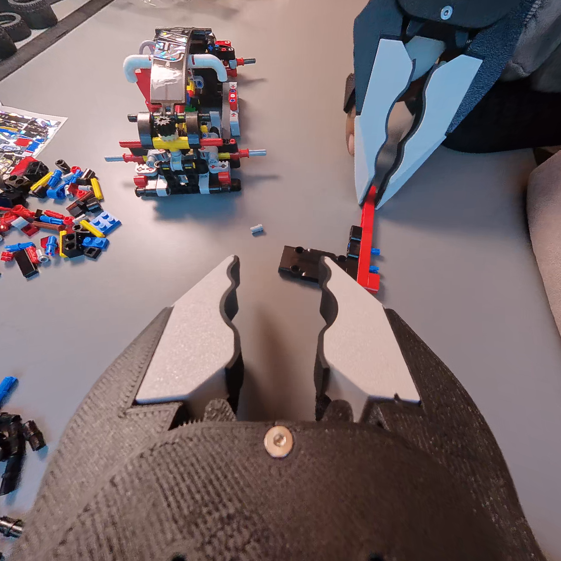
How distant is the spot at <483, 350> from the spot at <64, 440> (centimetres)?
21.3 centimetres
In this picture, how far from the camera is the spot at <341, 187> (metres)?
0.216 metres
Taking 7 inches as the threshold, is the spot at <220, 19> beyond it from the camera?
yep
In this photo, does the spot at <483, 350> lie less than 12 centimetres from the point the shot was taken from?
nope
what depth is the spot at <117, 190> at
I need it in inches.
8.1 inches
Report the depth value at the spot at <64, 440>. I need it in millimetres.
54 millimetres
